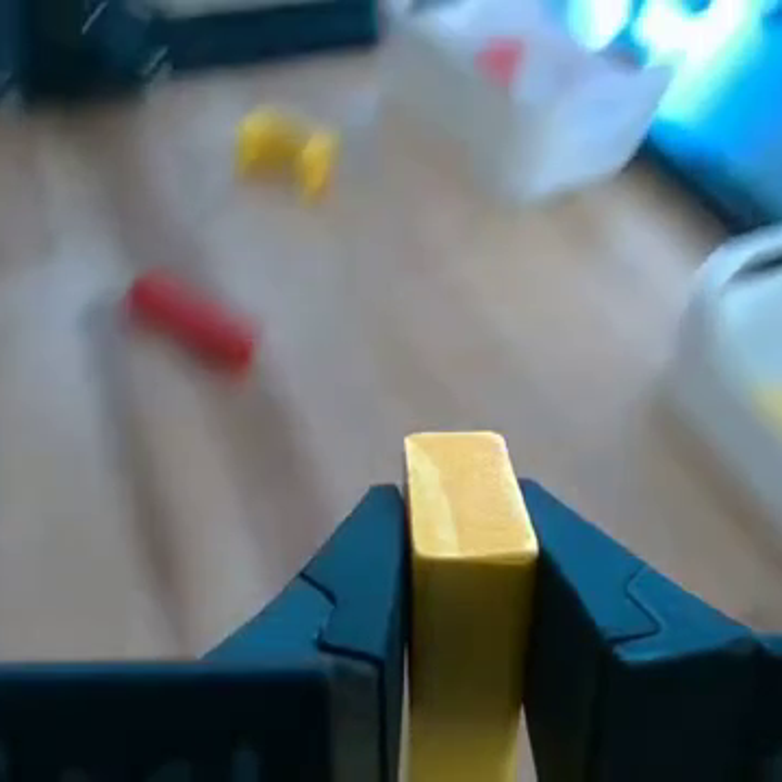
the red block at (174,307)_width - 3.0 cm
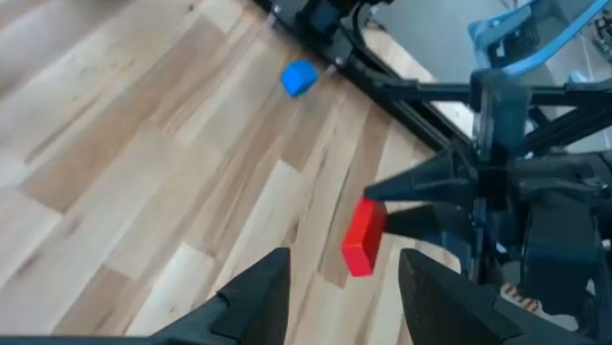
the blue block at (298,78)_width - 4.5 cm
